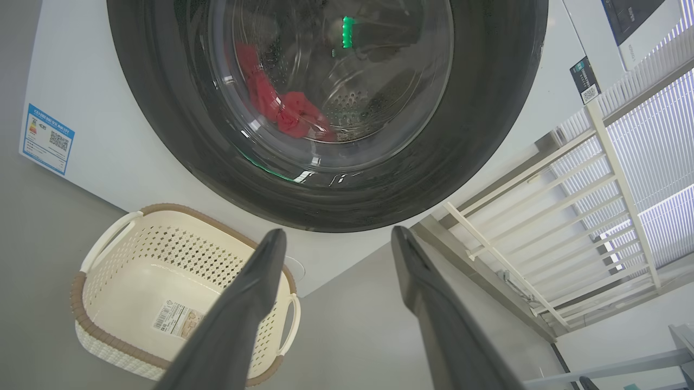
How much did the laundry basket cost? Can't tell from the photo.
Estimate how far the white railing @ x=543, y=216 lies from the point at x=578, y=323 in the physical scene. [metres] 1.20
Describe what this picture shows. A gripper's two dark fingers point toward a front-loading washing machine with red fabric inside, with an empty cream basket on the floor beside it and a white railing to the right.
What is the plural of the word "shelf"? The plural of "shelf" is "shelves".
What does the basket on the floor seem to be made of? Plastic
